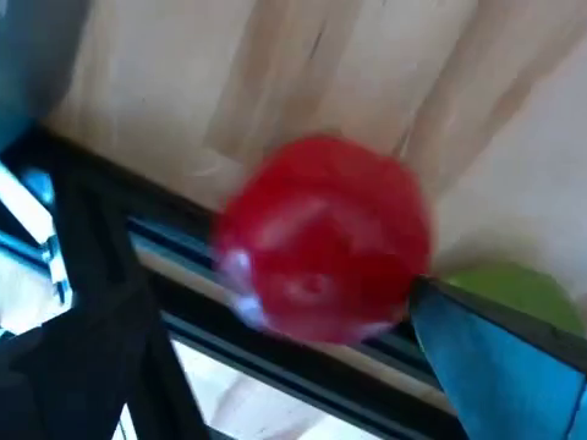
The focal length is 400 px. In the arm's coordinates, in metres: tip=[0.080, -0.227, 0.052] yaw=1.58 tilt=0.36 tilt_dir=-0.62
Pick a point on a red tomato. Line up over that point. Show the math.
Red tomato: pixel (323, 238)
Where the gripper would land: (288, 265)
Offset right in the picture ≈ 0.009 m
Offset up in the picture ≈ 0.008 m
Picture right, in the arm's axes = (cos(yaw), sin(yaw)) = (cos(1.58), sin(1.58)) = (-0.009, 1.000)
Picture up, in the arm's axes = (-sin(yaw), cos(yaw)) = (-1.000, -0.009)
Move = offset right * picture right + offset up * picture up = 0.009 * (-0.009, 1.000) + 0.008 * (-1.000, -0.009) = (-0.008, 0.009) m
Goal = tip + move = (0.080, -0.227) + (-0.008, 0.009) = (0.072, -0.218) m
Length of the move = sqrt((-0.008)^2 + 0.009^2) = 0.012 m
Lined up before moving (within 0.02 m)? 0.012 < 0.02, so yes
